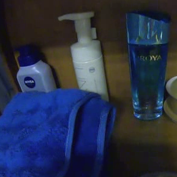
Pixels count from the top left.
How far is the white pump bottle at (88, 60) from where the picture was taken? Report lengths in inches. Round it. about 11 inches
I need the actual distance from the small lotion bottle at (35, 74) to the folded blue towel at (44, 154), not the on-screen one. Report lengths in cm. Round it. about 18 centimeters
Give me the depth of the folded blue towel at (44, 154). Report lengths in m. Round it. about 0.18 meters
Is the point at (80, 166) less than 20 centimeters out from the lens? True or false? true
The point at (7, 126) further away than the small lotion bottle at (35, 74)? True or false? false
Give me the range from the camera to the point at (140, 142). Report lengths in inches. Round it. about 10 inches
